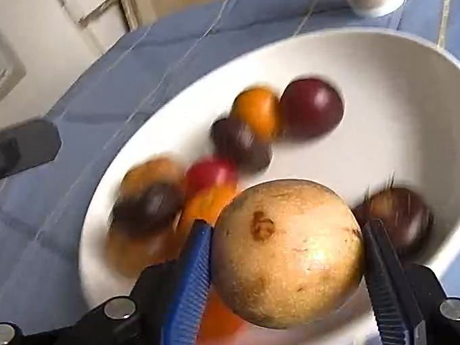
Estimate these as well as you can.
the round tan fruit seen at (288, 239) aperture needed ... 0.041 m
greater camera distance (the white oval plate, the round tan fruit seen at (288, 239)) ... The white oval plate
